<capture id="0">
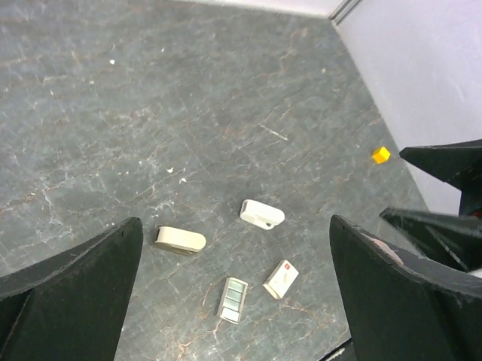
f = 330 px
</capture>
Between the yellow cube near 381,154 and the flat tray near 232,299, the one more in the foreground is the flat tray.
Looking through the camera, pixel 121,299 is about twelve centimetres away.
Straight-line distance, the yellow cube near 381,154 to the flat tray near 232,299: forty-nine centimetres.
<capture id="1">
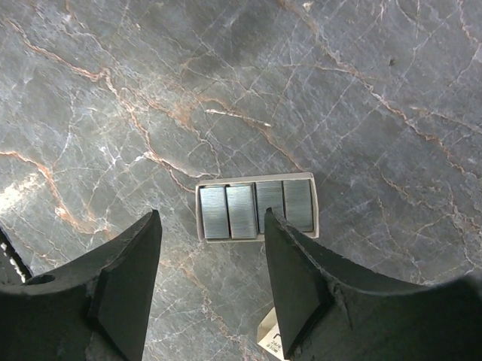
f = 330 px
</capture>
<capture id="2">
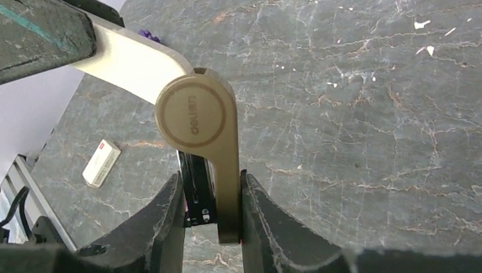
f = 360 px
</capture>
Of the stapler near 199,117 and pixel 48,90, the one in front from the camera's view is the stapler near 199,117.
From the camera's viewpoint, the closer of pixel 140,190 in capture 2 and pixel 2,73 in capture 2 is pixel 2,73 in capture 2.
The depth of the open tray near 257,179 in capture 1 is sixteen centimetres.
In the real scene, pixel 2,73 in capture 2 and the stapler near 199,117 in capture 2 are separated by six centimetres, point to point.
